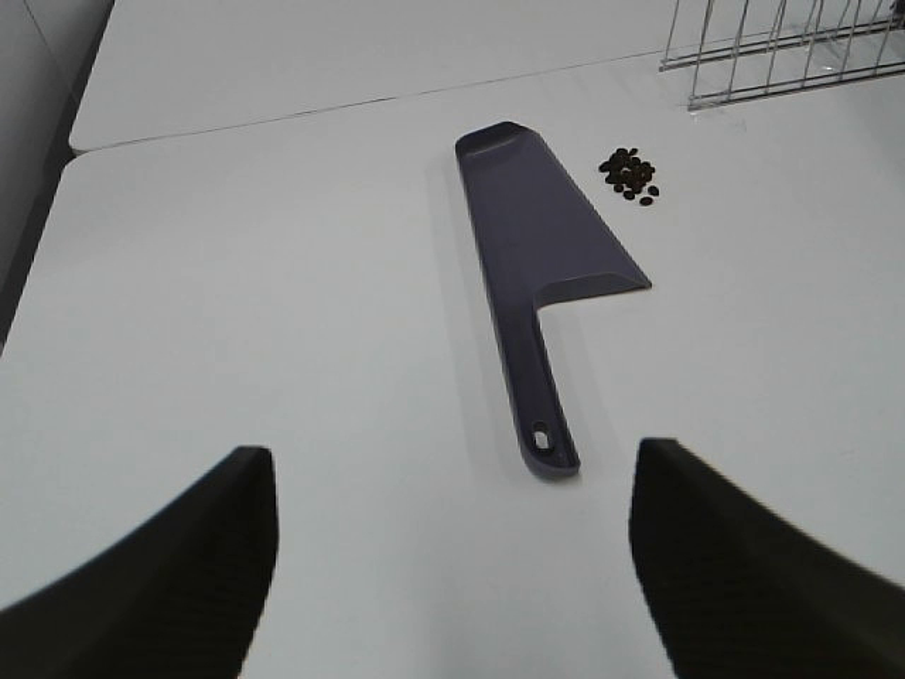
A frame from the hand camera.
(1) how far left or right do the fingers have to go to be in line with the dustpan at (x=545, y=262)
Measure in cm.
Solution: right: 7.6 cm
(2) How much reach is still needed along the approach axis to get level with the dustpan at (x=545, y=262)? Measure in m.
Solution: 0.388 m
